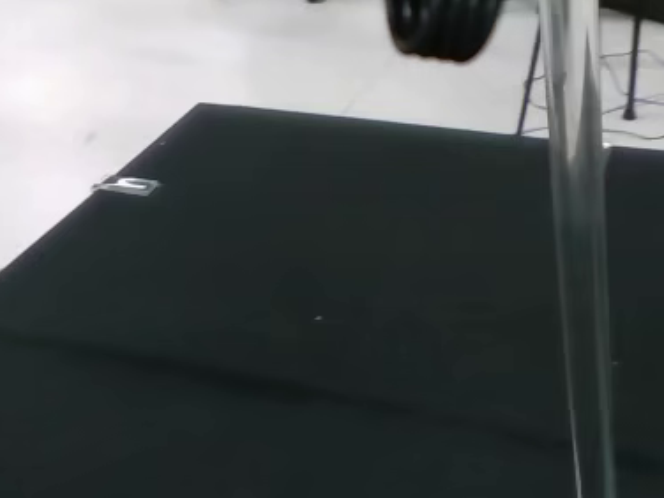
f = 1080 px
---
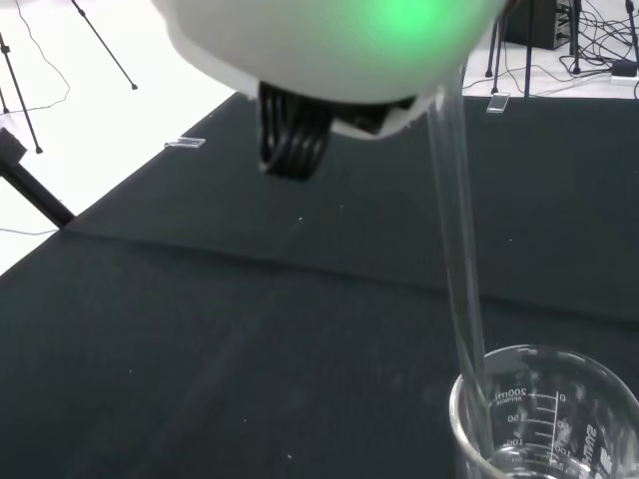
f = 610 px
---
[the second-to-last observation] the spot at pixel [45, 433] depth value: 59 centimetres
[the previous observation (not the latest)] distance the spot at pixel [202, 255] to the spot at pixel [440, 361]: 20 centimetres
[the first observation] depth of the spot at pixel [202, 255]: 73 centimetres
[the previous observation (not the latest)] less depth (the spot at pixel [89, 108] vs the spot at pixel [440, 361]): the spot at pixel [440, 361]
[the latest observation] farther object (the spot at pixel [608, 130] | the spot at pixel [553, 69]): the spot at pixel [553, 69]
